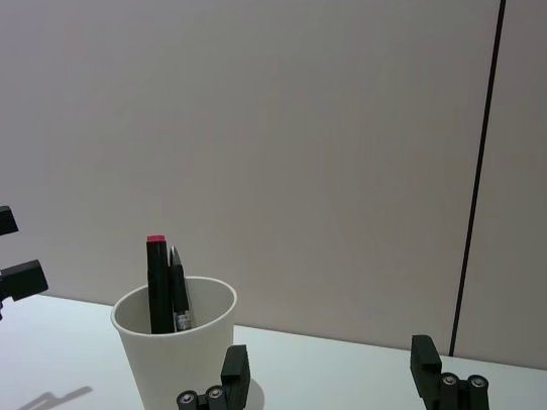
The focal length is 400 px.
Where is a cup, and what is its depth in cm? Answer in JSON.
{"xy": [176, 363], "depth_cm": 27.0}
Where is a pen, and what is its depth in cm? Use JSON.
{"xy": [178, 284], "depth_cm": 32.9}
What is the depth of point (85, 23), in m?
0.398
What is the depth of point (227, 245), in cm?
45.4
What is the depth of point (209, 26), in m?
0.373
